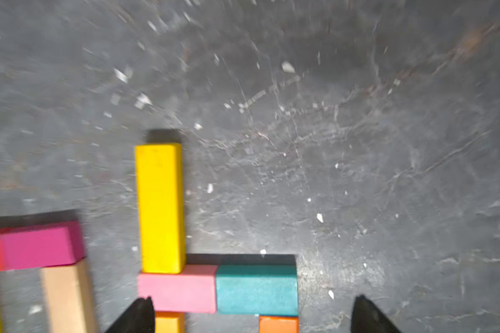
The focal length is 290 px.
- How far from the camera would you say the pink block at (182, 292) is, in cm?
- 20.6 cm
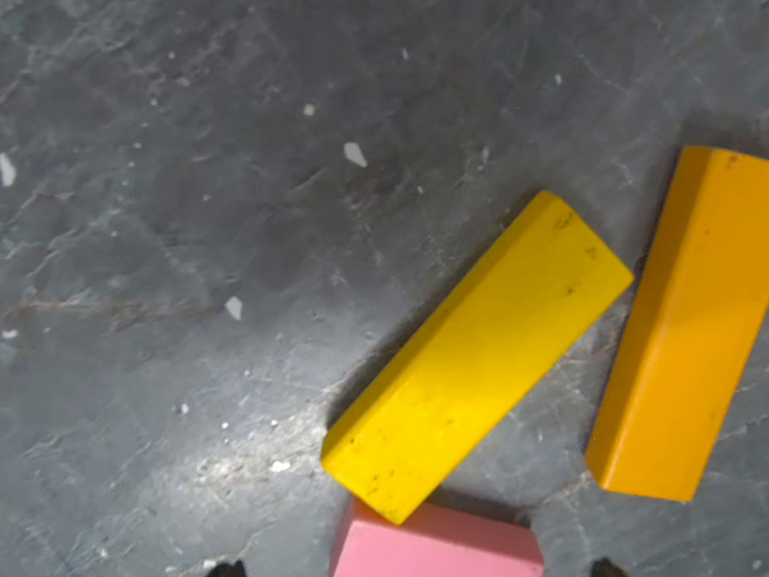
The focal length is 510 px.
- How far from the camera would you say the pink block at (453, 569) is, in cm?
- 15.3 cm
